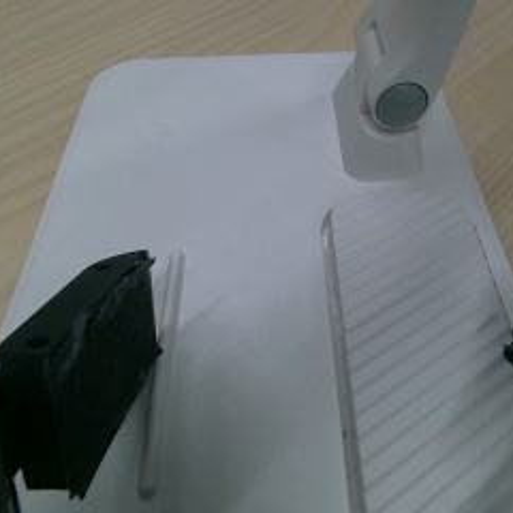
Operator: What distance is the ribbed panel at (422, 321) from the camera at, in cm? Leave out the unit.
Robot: 12.2
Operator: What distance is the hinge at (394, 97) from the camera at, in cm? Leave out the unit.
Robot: 12.9
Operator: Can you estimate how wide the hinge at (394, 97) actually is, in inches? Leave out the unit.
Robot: 0.6
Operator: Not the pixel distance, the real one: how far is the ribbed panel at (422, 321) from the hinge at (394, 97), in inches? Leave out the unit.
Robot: 2.4
